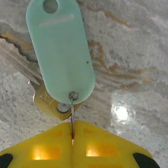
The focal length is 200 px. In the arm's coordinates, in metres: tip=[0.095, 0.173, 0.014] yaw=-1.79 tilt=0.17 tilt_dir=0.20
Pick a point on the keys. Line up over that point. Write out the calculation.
Keys: pixel (60, 51)
Where the gripper would land: (73, 127)
Gap right in the image ≈ -0.005 m
Gap up in the image ≈ 0.041 m
Image right, in the arm's axes = (cos(yaw), sin(yaw)) = (cos(-1.79), sin(-1.79)) = (-0.217, -0.976)
Image up, in the arm's axes = (-sin(yaw), cos(yaw)) = (0.976, -0.217)
Move = gap right × image right + gap up × image up = -0.005 × (-0.217, -0.976) + 0.041 × (0.976, -0.217) = (0.041, -0.004) m
New position = tip + move = (0.095, 0.173) + (0.041, -0.004) = (0.136, 0.169) m
Distance to move = √(0.041² + (-0.004)²) = 0.041 m
Lined up already (within 0.02 m)? 0.041 ≥ 0.02, so no
